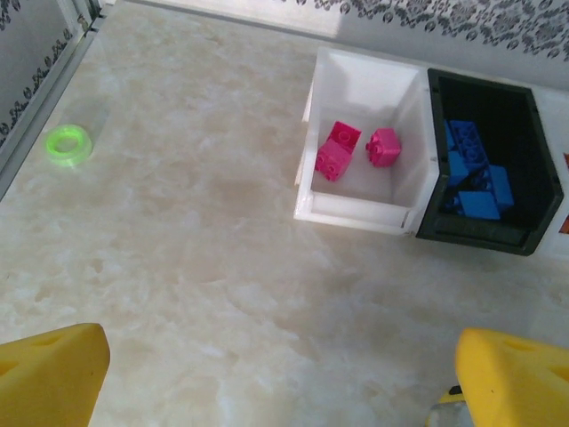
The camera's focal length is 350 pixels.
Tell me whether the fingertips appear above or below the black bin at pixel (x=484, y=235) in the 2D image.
The fingertips appear below the black bin at pixel (x=484, y=235) in the 2D image.
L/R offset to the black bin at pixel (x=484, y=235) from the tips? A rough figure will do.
20cm right, approximately.
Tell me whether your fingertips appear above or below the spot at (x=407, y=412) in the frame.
In the frame, the fingertips are above the spot at (x=407, y=412).
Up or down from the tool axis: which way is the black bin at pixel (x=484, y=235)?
It's down in the gripper's frame.
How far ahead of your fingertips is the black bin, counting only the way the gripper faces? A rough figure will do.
23cm from the fingertips.
